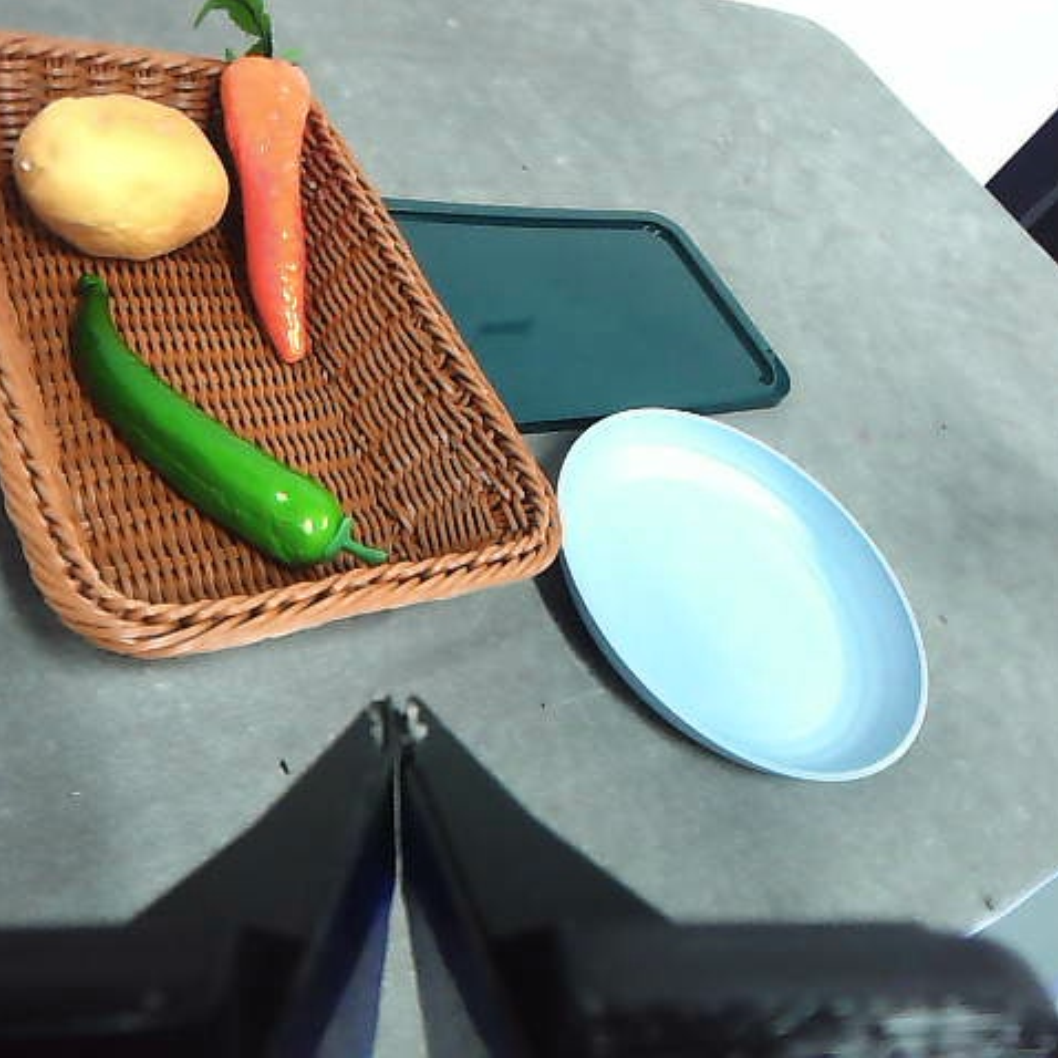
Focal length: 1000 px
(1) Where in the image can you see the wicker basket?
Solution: (23,476)
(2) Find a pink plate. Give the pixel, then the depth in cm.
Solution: no pink plate in view
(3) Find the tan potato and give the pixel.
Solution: (122,175)
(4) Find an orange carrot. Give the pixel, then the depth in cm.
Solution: (271,193), 43.3 cm
